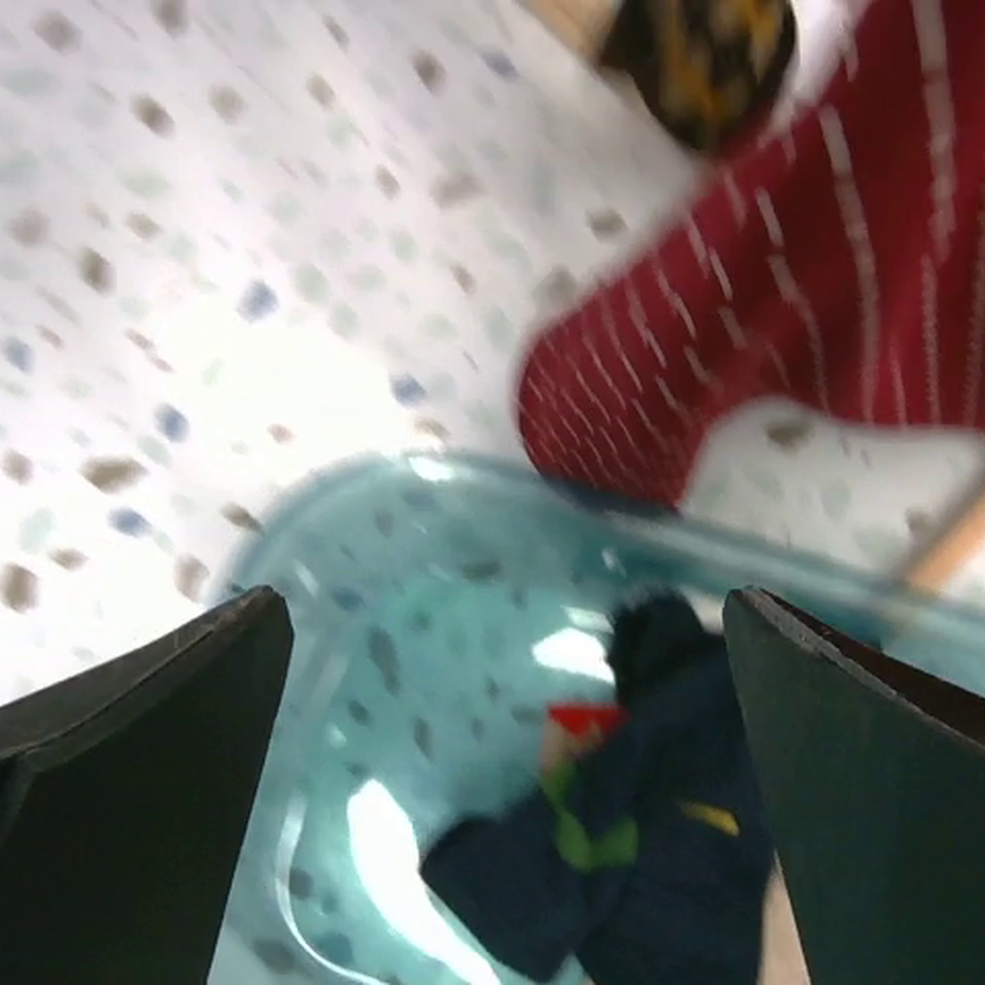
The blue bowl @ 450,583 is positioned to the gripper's left.
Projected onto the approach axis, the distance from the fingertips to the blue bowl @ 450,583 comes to 13.0 centimeters.
